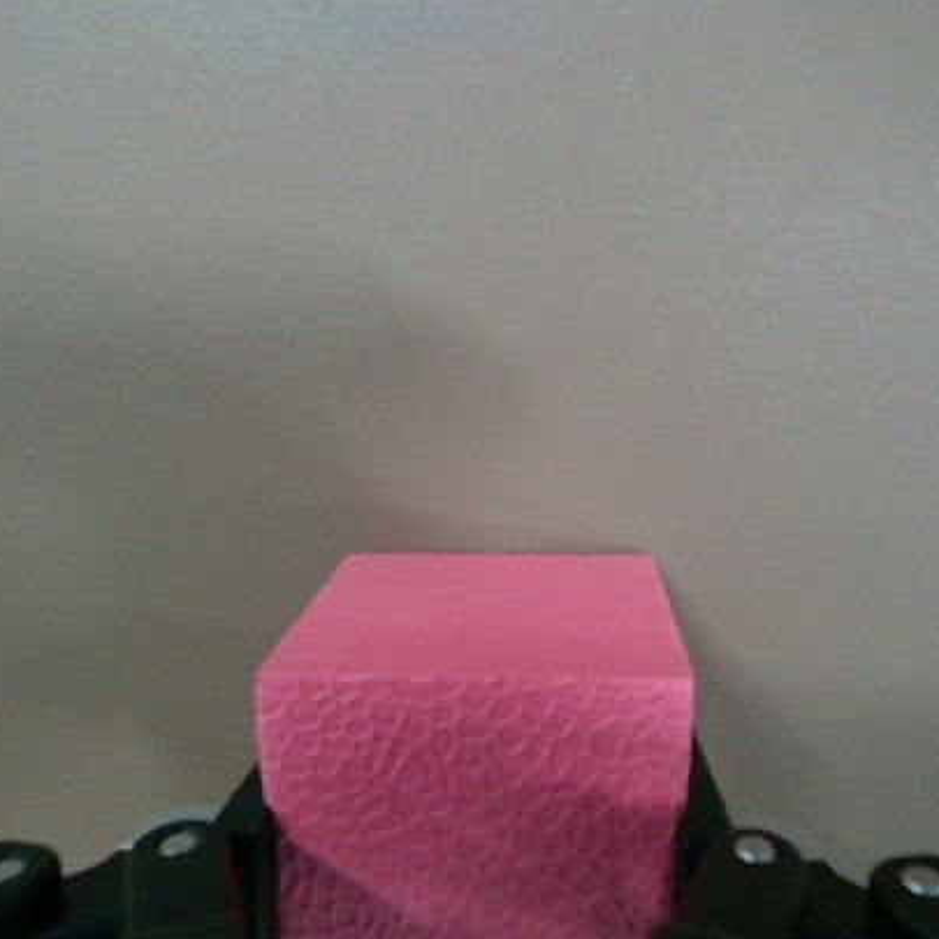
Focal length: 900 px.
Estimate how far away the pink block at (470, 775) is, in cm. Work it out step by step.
Actual size ≈ 5.7 cm
Edge pixels: (263, 775), (687, 775)
Apparent size = 687 − 263 = 424 px
Distance from the camera = focal length × actual size ÷ apparent size = 900 × 5.7 ÷ 424 = 12.1 cm
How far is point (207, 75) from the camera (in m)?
0.163
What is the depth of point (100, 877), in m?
0.114
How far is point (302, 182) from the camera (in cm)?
16.6
